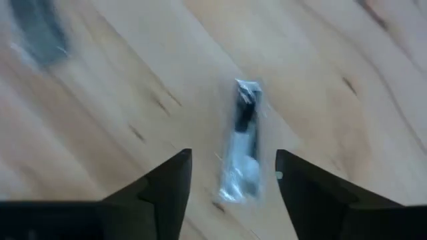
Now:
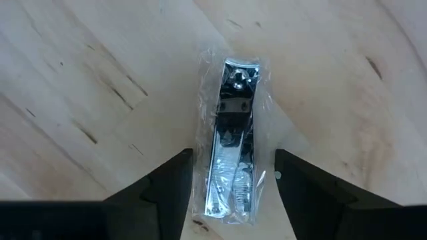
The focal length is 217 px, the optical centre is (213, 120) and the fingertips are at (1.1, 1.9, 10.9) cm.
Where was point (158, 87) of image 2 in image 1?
[190, 99]
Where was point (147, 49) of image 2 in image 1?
[183, 73]
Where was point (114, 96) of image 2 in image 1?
[157, 106]
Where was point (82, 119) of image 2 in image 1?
[134, 123]
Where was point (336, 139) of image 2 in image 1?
[323, 139]
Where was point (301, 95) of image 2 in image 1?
[293, 105]
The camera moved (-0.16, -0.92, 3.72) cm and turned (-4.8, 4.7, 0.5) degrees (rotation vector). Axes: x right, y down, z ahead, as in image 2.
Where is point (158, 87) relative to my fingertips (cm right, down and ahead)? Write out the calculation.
Same point in image 1: (190, 99)
Lens distortion: small
Without the rotation = (190, 99) rotated by (4.8, -4.7, -0.5) degrees = (171, 80)
Disparity in x = 171 − 158 = 13 px
Pixels from centre = 171 − 213 = -42 px
Depth = (focal length × move right − pixels from centre × move ahead) ÷ disparity = (217 × (-0.16) − (-42) × 3.72) ÷ 13 = (-34.72 − (-156.24)) ÷ 13 = 121.52 ÷ 13 = 9.3 cm
Right of the camera = (x − centre x) × depth ÷ focal length = (158 − 213) × 9.3 ÷ 217 = -2.4 cm
Down from the camera = (y − centre y) × depth ÷ focal length = (87 − 120) × 9.3 ÷ 217 = -1.4 cm
From the fingertips = (right, down, depth) − fingertips = (-2.4, -1.4, 9.3) − (1.1, 1.9, 10.9) = (-3.5, -3.3, -1.6) cm
Is that point where the fingertips would close? no
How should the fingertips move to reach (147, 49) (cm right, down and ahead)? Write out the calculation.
Same point in image 1: (183, 73)
Lens distortion: small
Without the rotation = (183, 73) rotated by (4.8, -4.7, -0.5) degrees = (163, 53)
Disparity in x = 163 − 147 = 16 px
Pixels from centre = 163 − 213 = -50 px
Depth = (focal length × move right − pixels from centre × move ahead) ÷ disparity = (217 × (-0.16) − (-50) × 3.72) ÷ 16 = (-34.72 − (-186)) ÷ 16 = 151.28 ÷ 16 = 9.5 cm
Right of the camera = (x − centre x) × depth ÷ focal length = (147 − 213) × 9.5 ÷ 217 = -2.9 cm
Down from the camera = (y − centre y) × depth ÷ focal length = (49 − 120) × 9.5 ÷ 217 = -3.1 cm
From the fingertips = (right, down, depth) − fingertips = (-2.9, -3.1, 9.5) − (1.1, 1.9, 10.9) = (-4.0, -5.0, -1.4) cm
Is that point where the fingertips would close? no
